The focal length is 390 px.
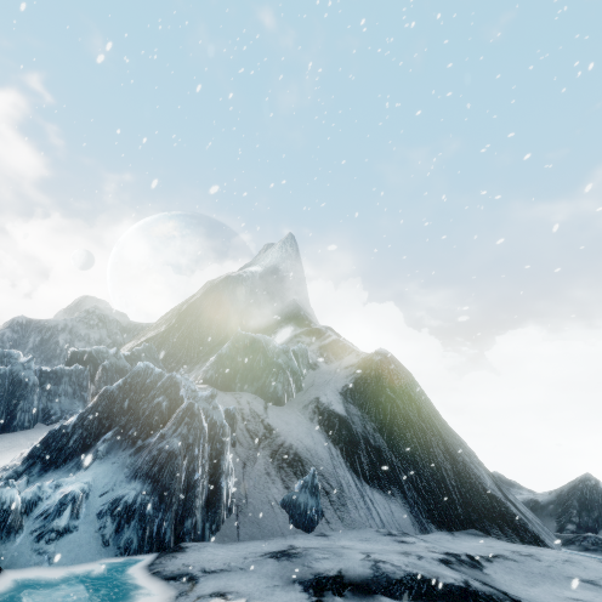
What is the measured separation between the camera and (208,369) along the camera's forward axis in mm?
22097

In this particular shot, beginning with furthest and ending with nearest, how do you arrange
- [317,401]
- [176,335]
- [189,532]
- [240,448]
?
[176,335], [317,401], [240,448], [189,532]

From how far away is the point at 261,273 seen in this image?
163ft

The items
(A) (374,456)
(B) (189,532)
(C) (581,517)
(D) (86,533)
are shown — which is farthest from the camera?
(C) (581,517)

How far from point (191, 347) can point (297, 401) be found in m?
17.9

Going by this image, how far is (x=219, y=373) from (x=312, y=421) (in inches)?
238

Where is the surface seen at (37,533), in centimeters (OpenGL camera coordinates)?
(-613, -542, -848)

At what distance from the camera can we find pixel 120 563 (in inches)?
350

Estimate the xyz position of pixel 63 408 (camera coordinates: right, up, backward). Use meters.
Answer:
(-14.88, -6.84, -23.58)

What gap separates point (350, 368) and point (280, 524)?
14.5 m

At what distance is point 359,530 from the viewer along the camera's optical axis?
13.2 m

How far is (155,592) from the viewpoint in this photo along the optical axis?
7.07 meters

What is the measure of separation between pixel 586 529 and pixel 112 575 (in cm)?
2894

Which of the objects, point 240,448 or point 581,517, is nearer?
point 240,448

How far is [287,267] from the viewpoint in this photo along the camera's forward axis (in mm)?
51272

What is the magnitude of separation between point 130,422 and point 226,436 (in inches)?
141

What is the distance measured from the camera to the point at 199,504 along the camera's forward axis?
39.0 ft

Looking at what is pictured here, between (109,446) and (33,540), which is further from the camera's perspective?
(109,446)

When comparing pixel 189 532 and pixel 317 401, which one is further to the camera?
pixel 317 401

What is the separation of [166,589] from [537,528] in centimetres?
1973

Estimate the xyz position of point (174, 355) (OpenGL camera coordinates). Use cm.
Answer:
(-1178, -520, -3549)

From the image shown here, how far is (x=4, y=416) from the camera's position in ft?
66.1

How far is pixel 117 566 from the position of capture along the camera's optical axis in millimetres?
8770
